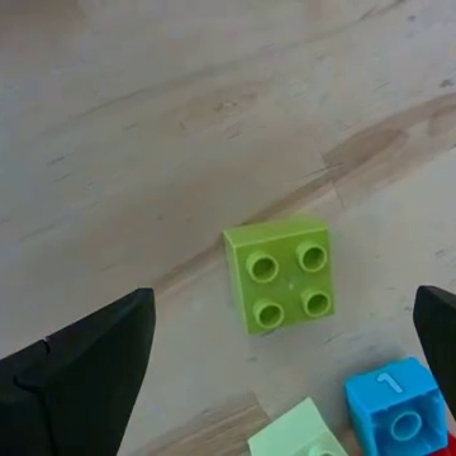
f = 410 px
Please give the three-axis offset from the jaws to the light blue numbered brick @ (399, 404). (in meters) 0.047 right, 0.060 down and 0.028 forward
Side offset from my fingertips to the lime green brick @ (279, 274) (meters)? 0.001 left
Tell me the distance between the camera and the lime green brick @ (279, 274). (in meters) Just the number. 0.129
